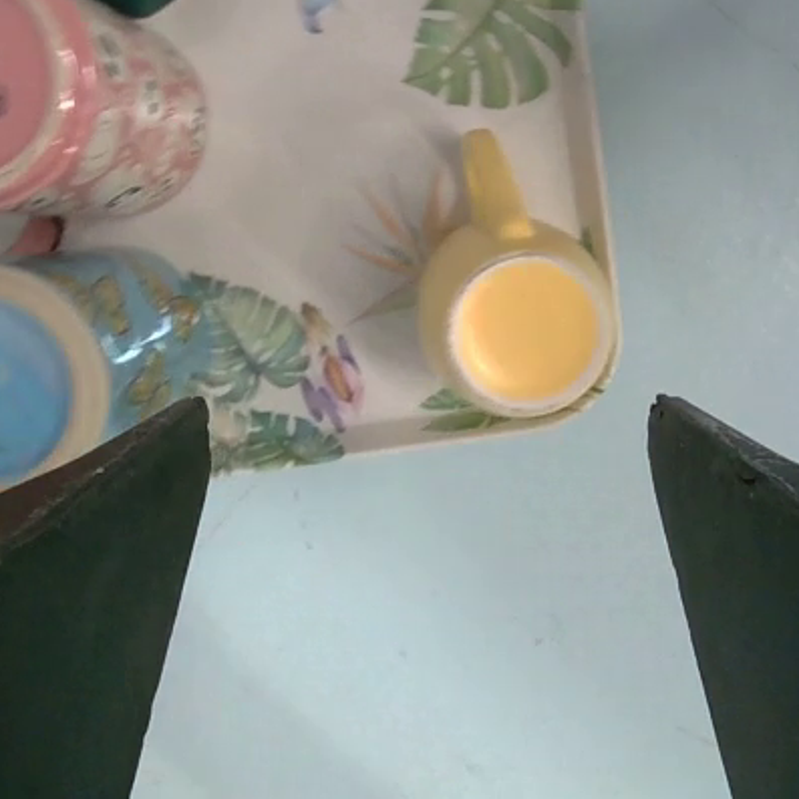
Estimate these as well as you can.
Is the leaf-print tray near (393, 15) leftwards compared to the claw?
yes
Measure the sideways offset of the yellow mug near (518, 327) from the jaws. In centimeters, please. Round it. Don't use digits.
three centimetres right
How far ahead of the fingertips is the leaf-print tray near (393, 15), measured along the gripper's pointing direction? In centimeters, please. Round it. Don't use digits.
twenty-five centimetres
If the gripper moves 21 centimetres in the direction it points, is it still short of the yellow mug near (518, 327), or not?
no
